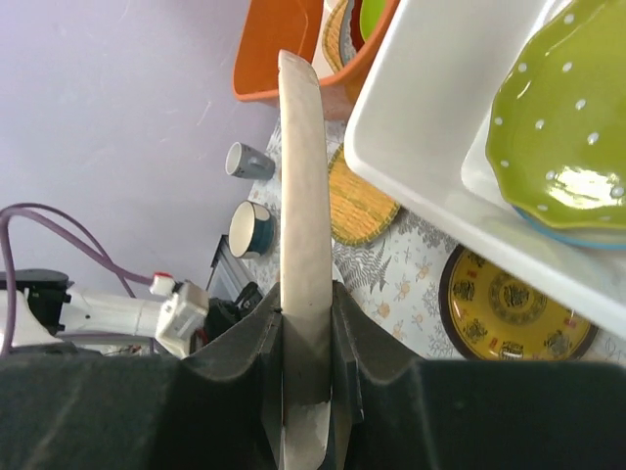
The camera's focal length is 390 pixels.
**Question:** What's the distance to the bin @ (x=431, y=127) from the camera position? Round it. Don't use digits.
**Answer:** Thirty-eight centimetres.

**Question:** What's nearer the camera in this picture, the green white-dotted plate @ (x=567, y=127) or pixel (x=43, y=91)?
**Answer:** The green white-dotted plate @ (x=567, y=127).

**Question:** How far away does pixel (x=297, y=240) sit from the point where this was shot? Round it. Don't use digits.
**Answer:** Eleven centimetres.

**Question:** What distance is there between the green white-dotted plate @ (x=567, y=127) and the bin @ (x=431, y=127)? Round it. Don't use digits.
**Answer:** Twelve centimetres.

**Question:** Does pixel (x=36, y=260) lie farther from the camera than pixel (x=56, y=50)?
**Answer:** Yes.

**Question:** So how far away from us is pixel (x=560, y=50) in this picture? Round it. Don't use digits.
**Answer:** Thirty centimetres.

